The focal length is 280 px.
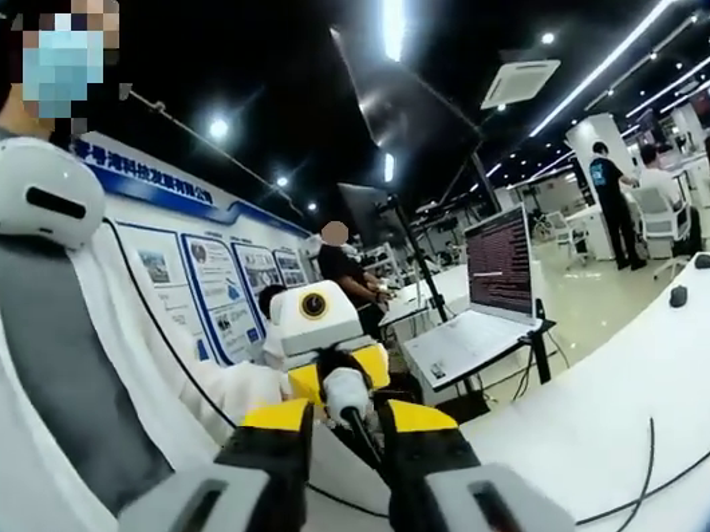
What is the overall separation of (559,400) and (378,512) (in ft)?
1.307

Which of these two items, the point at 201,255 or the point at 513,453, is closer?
the point at 513,453

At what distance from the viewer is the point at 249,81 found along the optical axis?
6.878ft

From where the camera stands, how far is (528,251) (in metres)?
0.477

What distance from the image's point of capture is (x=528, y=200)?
16.080 feet

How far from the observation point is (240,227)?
9.891ft

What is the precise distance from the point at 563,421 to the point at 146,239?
227.6cm

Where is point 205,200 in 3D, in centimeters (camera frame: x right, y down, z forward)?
(-156.5, -70.5, 262.0)

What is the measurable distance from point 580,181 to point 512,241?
18.564 feet

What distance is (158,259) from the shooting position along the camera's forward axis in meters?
1.637

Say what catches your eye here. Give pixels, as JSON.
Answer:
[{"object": "gland", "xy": [346, 391]}]

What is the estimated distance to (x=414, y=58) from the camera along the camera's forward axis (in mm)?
2124

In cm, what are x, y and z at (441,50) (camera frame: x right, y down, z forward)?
(82.0, -206.1, 200.9)

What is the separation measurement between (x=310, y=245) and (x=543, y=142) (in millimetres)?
5294

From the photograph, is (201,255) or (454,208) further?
(454,208)

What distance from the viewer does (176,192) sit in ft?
7.091

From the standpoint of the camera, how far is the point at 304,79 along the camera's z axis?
2285mm

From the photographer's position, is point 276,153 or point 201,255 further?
point 276,153
